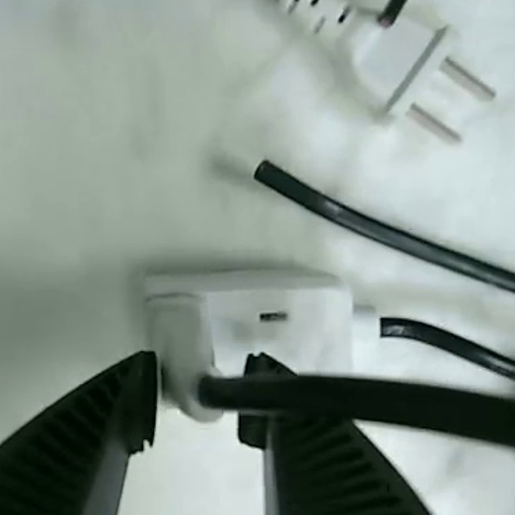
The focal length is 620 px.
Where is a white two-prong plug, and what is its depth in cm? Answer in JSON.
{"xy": [395, 58], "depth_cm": 14.7}
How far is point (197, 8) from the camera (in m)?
0.14
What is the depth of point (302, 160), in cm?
14.9
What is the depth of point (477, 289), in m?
0.15
